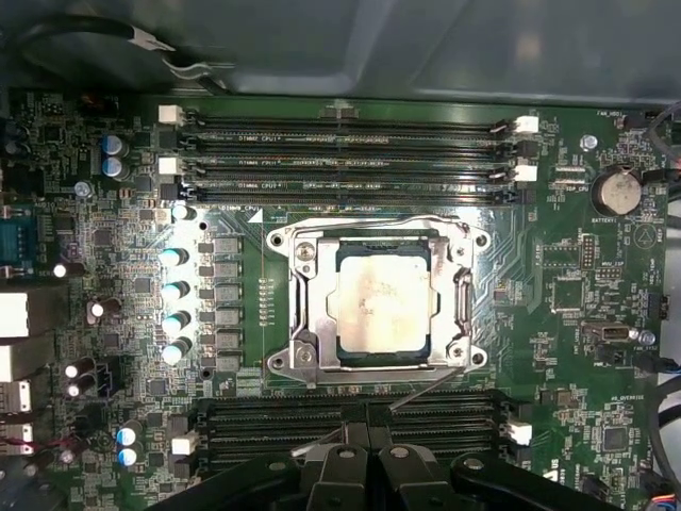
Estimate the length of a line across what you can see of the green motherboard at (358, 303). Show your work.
Actual size ≈ 28.3 cm
Edges: (69, 300), (665, 307)
Apparent size = √((665 − 69)² + (307 − 300)²) = 596 px
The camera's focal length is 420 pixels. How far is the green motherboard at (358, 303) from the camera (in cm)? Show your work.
Depth = focal length × actual size ÷ apparent size = 420 × 28.3 ÷ 596 = 19.9 cm
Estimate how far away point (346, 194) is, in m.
0.191
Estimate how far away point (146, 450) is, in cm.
19.3
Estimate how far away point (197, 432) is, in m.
0.180
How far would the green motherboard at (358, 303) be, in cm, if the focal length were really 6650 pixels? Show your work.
Depth = focal length × actual size ÷ apparent size = 6650 × 28.3 ÷ 596 = 315.8 cm
